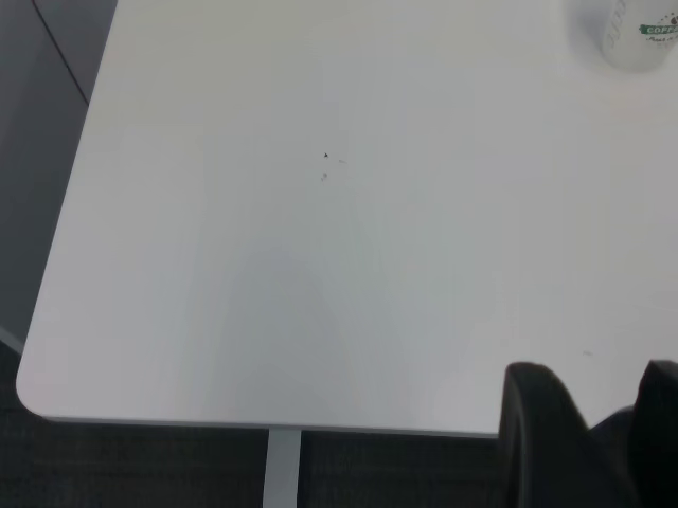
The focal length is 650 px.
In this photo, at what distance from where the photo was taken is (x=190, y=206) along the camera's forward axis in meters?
0.54

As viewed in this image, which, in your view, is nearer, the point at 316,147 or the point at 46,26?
the point at 316,147

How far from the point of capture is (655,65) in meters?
0.57

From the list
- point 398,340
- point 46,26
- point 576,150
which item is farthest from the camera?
point 46,26

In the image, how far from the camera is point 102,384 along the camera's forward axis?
0.47 metres

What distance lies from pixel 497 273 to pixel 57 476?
0.97m

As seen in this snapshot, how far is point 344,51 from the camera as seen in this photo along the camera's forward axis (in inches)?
23.97

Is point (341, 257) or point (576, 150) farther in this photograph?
point (576, 150)

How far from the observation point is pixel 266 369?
18.72 inches

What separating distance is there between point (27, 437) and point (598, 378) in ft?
3.50

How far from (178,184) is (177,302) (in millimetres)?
107

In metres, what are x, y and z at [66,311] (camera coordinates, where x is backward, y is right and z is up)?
(-0.497, -0.213, -0.038)

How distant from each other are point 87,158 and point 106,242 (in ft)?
0.28

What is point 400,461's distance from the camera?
115.5 cm

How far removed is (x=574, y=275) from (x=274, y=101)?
0.975 feet

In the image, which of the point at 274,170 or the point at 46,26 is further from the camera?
the point at 46,26

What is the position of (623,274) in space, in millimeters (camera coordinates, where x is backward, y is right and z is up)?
(-505, 214, -10)

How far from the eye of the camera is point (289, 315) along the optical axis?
49.3 cm

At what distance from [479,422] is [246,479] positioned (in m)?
0.79

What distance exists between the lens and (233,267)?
0.51 m

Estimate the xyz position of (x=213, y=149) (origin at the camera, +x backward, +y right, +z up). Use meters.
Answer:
(-0.561, -0.114, 0.097)

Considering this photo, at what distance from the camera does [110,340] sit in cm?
48.7

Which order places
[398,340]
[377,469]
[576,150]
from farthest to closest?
[377,469] > [576,150] > [398,340]
